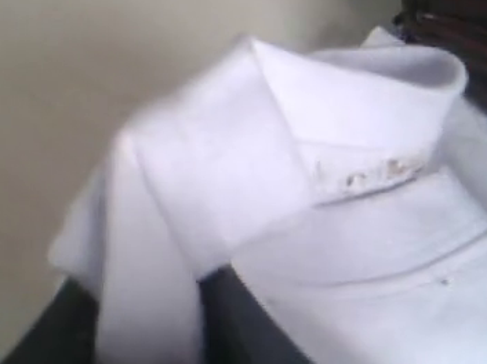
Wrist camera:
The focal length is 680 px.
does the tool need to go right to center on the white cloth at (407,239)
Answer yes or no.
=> yes
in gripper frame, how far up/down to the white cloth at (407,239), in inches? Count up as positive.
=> -1.2
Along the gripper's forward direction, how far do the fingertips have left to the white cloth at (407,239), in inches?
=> 3.0
